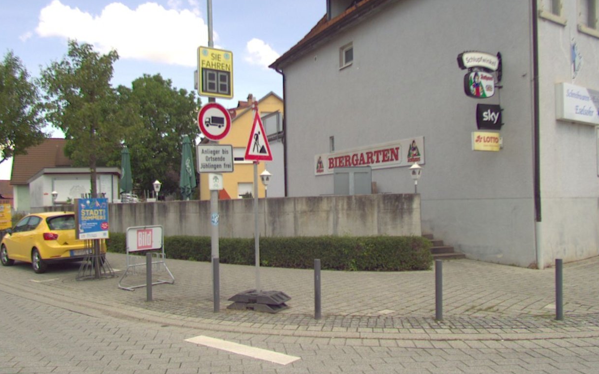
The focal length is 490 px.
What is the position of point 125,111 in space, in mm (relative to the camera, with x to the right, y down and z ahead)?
(-3639, -1525, 10018)

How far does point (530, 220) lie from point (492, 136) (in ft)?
6.45

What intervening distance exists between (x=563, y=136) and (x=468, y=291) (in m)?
5.48

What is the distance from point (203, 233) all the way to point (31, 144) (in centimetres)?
612

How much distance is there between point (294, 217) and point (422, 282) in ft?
13.5

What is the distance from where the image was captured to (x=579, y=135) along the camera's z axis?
12.1 m

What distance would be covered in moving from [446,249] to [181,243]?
709 cm

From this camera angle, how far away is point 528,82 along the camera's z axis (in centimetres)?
1095

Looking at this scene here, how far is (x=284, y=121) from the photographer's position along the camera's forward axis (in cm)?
2105

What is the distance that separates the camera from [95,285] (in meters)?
9.56

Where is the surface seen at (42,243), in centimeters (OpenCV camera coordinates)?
(-603, 128, 1103)

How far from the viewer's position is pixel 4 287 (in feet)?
31.6

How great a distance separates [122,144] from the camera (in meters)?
10.6

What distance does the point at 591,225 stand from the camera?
12.4 meters

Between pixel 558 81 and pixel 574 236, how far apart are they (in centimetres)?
353

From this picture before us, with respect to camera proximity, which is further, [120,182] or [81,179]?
[81,179]

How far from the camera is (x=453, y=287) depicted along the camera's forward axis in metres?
8.64

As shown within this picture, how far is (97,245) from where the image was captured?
38.4 feet

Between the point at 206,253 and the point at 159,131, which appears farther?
the point at 159,131

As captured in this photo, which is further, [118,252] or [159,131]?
[159,131]

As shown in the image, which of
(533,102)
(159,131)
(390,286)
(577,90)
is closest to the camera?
(390,286)

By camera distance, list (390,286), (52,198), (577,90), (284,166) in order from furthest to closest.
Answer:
(52,198) → (284,166) → (577,90) → (390,286)

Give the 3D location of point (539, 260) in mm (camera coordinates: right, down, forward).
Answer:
(5126, 1550, 10784)
